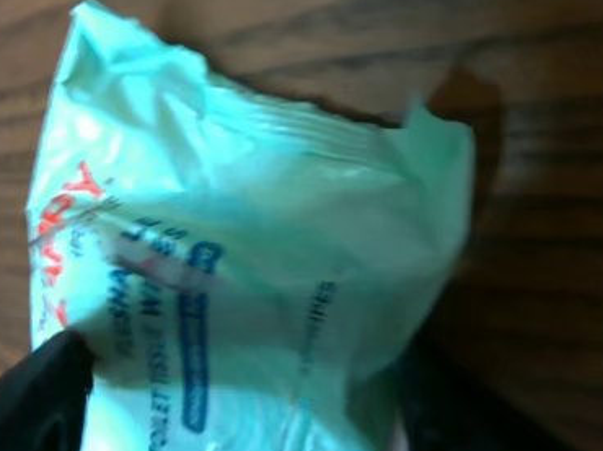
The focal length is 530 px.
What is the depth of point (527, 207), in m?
0.08
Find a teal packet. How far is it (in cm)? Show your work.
Pixel: (250, 220)
Edge pixels: (27, 211), (413, 335)
Span in the image = √((413 - 27)² + (335 - 211)²) = 405 px
True span ≈ 6.8 cm
Distance from the camera = focal length · true span / span in the image = 530 · 6.8 / 405 = 8.9 cm
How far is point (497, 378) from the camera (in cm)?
9.2
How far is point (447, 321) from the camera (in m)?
0.09
